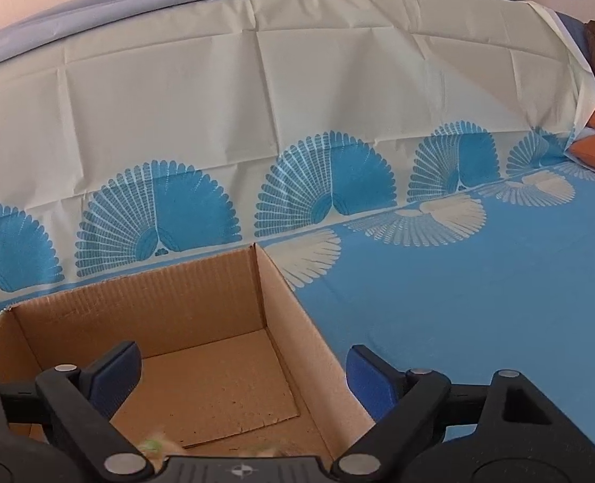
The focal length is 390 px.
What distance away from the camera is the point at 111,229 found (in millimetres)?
570

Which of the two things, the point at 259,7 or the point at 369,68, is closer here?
the point at 259,7

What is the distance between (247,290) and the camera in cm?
39.7

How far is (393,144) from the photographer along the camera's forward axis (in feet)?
2.310

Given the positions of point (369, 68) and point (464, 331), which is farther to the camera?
point (369, 68)

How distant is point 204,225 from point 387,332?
34.1 centimetres

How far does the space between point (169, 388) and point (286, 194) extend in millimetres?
393

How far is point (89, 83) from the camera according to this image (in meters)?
0.523

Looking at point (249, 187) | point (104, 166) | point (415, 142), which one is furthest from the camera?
point (415, 142)

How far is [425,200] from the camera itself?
2.419 ft

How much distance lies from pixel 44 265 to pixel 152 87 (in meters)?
0.334

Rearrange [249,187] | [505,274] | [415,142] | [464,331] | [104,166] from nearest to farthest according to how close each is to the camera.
[464,331] → [505,274] → [104,166] → [249,187] → [415,142]

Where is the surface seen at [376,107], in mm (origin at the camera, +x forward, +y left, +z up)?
(682, -148, 241)

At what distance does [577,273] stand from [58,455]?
61.0 centimetres

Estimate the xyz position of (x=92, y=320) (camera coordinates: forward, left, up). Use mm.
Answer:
(354, 203, -79)

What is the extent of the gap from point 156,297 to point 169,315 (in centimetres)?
2.6

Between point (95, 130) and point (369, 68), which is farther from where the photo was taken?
point (369, 68)

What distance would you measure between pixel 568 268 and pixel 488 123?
1.338ft

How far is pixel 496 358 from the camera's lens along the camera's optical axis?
0.366 m

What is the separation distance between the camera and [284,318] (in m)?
0.332

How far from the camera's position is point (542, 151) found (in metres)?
0.832

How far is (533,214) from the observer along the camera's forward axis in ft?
2.096

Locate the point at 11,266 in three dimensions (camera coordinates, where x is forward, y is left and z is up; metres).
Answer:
(0.516, 0.455, -0.037)
